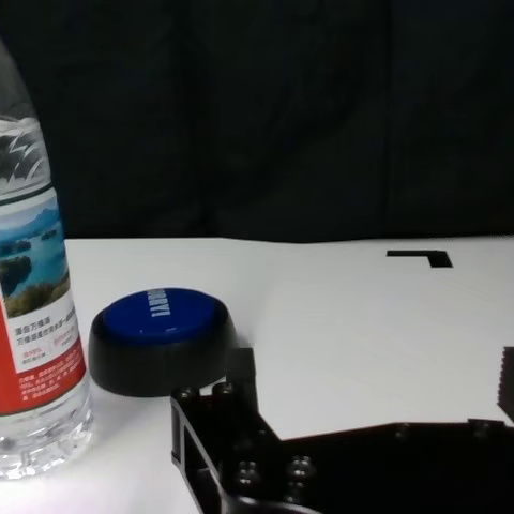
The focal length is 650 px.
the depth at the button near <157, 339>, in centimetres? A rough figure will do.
Approximately 34 cm.
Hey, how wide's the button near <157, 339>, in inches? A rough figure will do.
Close to 3 in.
